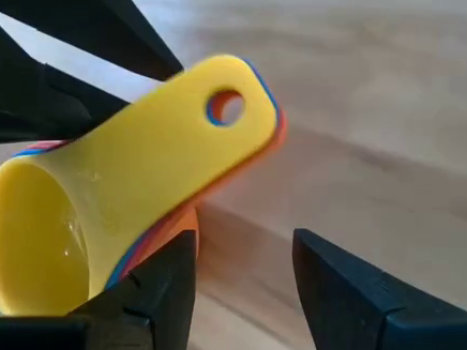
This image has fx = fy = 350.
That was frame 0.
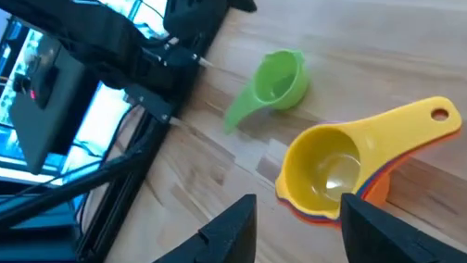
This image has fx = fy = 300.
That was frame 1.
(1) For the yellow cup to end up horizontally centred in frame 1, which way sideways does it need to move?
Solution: Left
